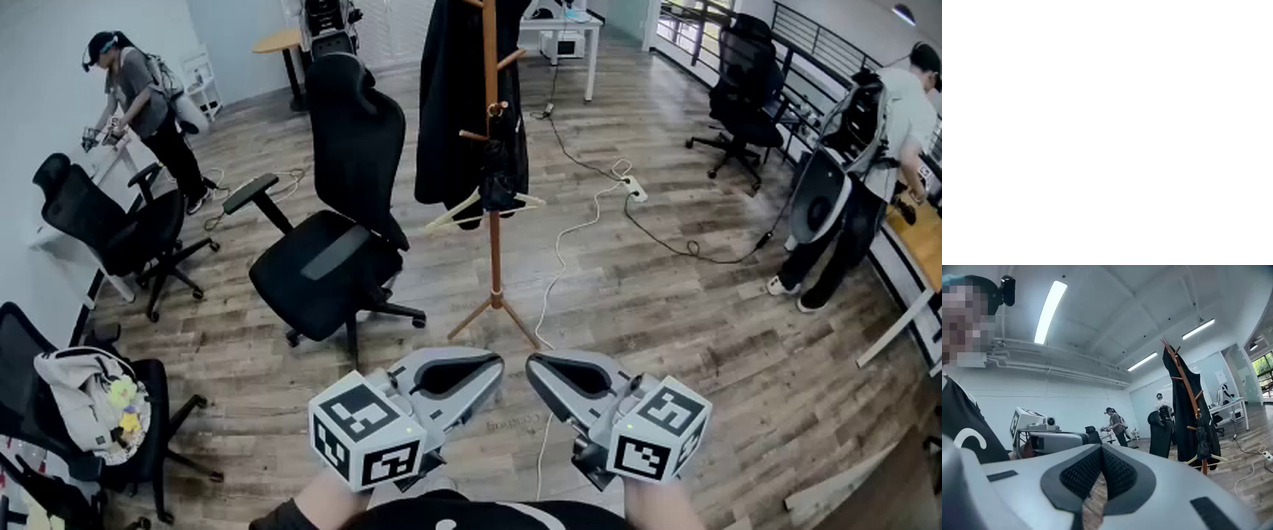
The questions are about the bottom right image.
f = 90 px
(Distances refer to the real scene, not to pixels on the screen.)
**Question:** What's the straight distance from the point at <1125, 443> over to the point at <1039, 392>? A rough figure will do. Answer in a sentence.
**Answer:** The real-world distance between the point at <1125, 443> and the point at <1039, 392> is approximately 10 feet.

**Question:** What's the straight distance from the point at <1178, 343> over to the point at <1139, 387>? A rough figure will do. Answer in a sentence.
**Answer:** The real-world distance between the point at <1178, 343> and the point at <1139, 387> is approximately 9 feet.

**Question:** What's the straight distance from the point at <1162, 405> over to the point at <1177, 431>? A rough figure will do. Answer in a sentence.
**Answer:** The real-world distance between the point at <1162, 405> and the point at <1177, 431> is approximately 8 feet.

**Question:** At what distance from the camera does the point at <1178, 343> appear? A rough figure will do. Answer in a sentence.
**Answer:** The camera is separated from the point at <1178, 343> by 10 feet.

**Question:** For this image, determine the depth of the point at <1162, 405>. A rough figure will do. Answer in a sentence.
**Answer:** Looking through the camera, the point at <1162, 405> is about 9 feet away.

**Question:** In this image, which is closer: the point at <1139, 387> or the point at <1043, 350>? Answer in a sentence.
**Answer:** Between the point at <1139, 387> and the point at <1043, 350>, the one closer to the camera is the point at <1043, 350>.

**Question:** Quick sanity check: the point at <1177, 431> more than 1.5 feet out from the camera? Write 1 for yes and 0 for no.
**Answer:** 1

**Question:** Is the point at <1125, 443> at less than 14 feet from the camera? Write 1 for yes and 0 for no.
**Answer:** 1

